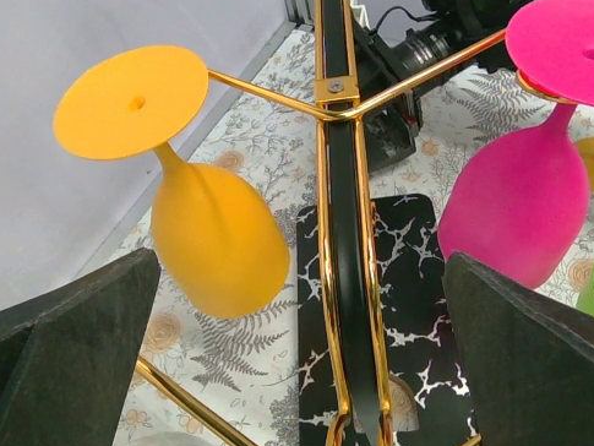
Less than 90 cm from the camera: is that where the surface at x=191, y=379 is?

Yes.

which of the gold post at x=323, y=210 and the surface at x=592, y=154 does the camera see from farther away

surface at x=592, y=154

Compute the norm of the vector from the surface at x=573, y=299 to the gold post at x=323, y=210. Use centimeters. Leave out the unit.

34.0

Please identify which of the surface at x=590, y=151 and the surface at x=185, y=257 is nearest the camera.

surface at x=185, y=257

